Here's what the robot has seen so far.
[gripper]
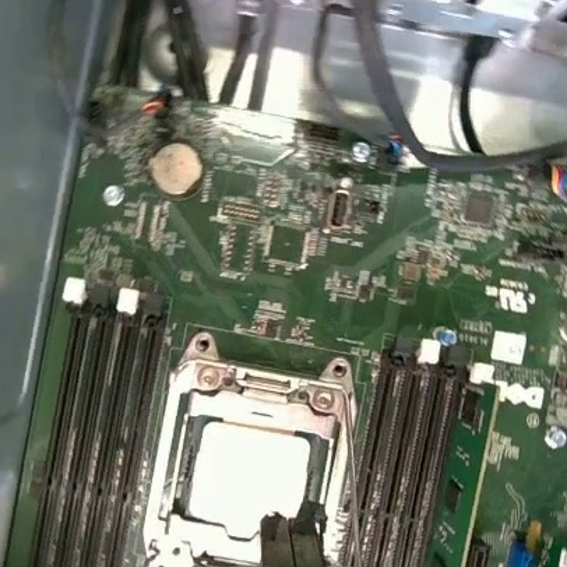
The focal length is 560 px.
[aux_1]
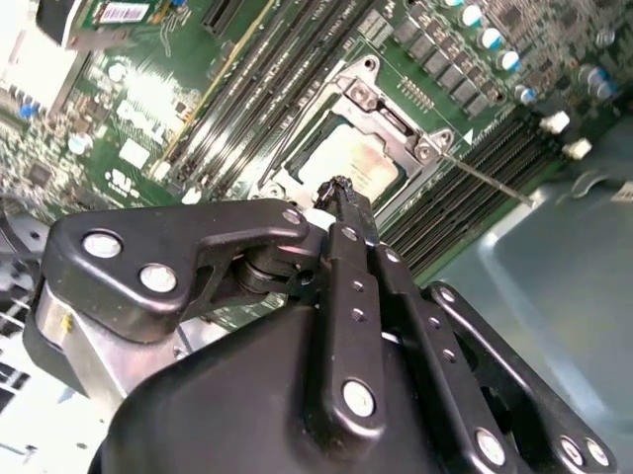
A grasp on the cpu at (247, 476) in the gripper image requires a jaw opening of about 4.4 centimetres.
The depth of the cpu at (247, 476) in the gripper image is 21.8 centimetres.
